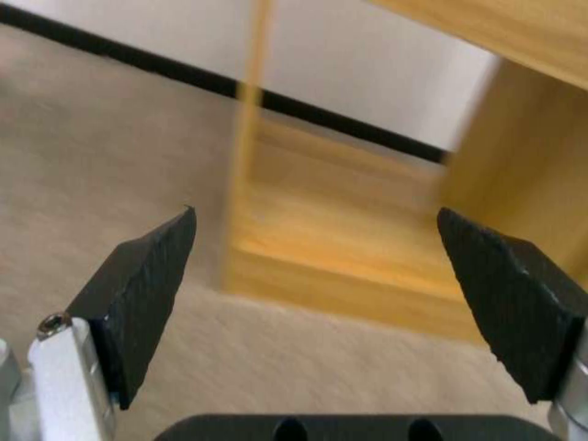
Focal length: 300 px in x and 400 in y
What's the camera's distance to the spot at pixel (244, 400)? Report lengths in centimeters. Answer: roughly 42.1 cm
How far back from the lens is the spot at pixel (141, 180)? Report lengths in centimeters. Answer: roughly 63.6 cm
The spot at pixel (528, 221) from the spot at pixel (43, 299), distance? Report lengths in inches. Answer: roughly 32.0 in
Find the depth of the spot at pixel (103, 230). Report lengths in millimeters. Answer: roughly 531 mm
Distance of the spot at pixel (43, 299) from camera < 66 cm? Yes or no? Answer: yes
